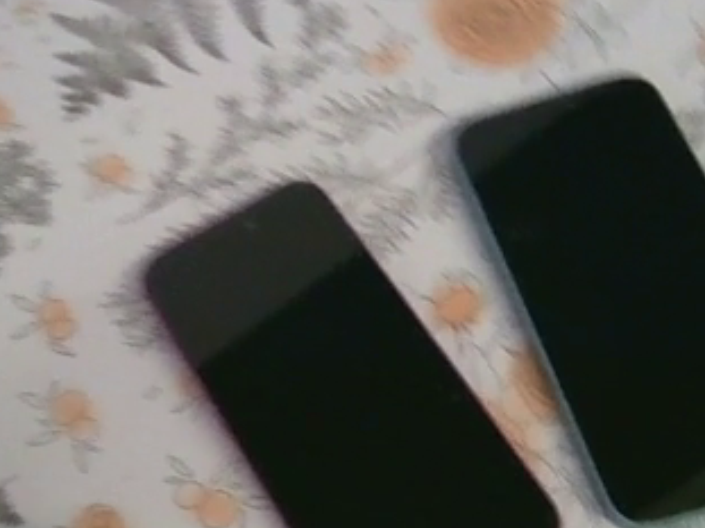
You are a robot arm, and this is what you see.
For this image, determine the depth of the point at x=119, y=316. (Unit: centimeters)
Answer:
33.0
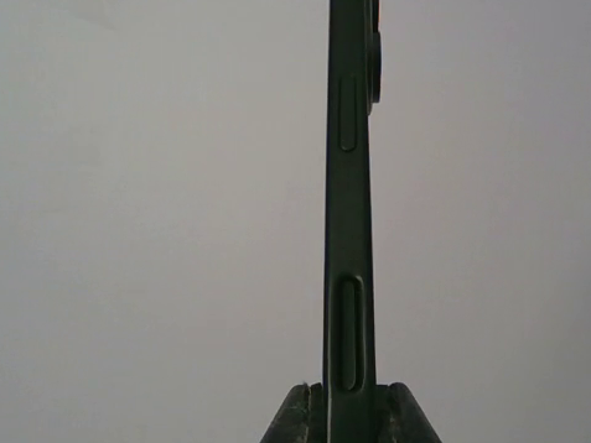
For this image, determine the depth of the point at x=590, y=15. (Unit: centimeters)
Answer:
39.2
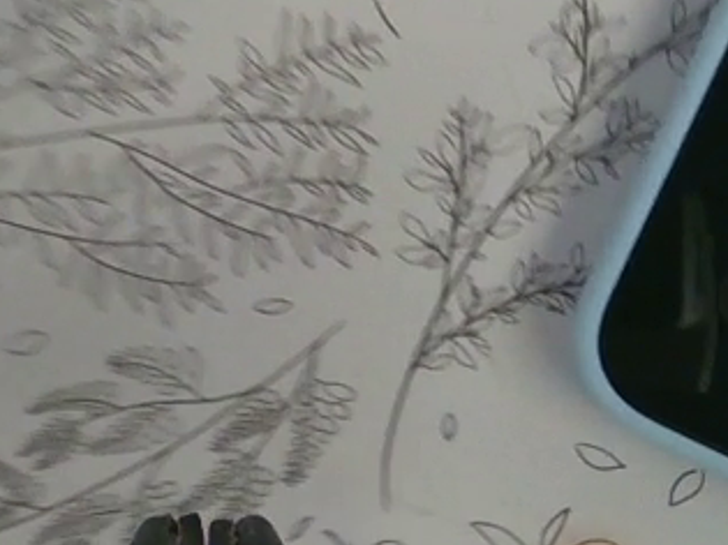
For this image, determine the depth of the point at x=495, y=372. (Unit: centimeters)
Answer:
16.2
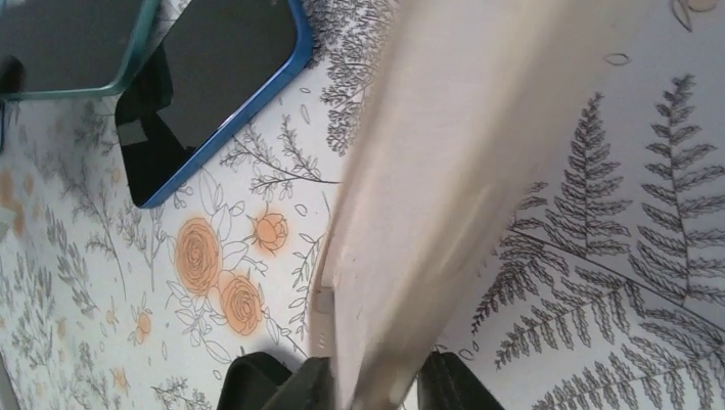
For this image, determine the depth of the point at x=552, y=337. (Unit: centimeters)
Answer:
12.2
